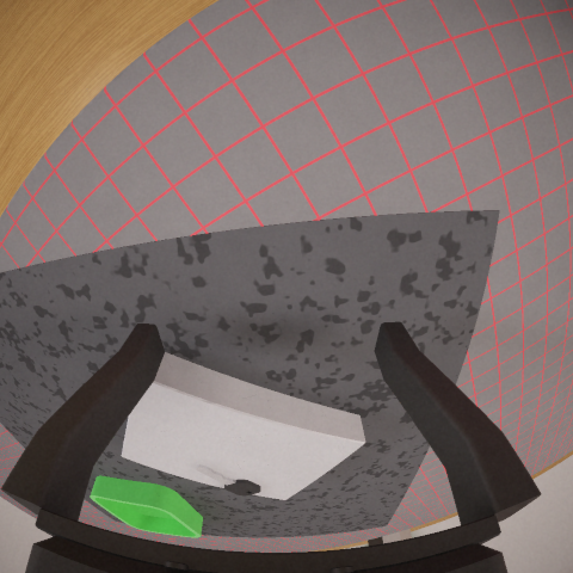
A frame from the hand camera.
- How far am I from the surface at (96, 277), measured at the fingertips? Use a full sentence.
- From the fingertips, the distance to the surface at (96, 277) comes to 0.082 metres.
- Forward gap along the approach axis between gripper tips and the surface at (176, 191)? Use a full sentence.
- Ignoring sideways offset, the surface at (176, 191) is ahead of the fingertips along the gripper's pointing direction by 0.018 metres.
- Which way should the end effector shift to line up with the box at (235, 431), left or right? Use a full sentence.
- In the photo, the box is found to the left of the gripper.
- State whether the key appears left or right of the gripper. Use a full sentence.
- For alignment with the key, the direction of travel is left.
